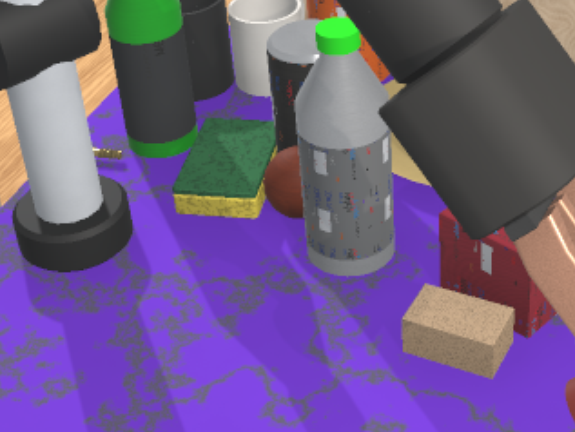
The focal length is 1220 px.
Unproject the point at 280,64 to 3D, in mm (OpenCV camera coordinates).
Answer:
(-6, -116, 928)

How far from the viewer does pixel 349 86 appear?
0.816 m

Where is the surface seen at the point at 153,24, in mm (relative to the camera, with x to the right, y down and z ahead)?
(-107, -153, 967)

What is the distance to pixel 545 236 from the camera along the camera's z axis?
42.9cm

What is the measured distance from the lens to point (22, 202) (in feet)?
3.101

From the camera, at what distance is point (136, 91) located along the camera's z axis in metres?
1.004

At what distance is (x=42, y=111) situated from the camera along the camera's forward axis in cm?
86.0

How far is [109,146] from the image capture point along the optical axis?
1064 mm

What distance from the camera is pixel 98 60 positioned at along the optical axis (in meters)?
2.634

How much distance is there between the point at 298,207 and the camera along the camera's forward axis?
92.9cm

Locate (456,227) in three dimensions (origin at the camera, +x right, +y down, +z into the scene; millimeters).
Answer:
(115, 8, 830)

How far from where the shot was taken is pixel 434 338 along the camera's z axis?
80.8 cm
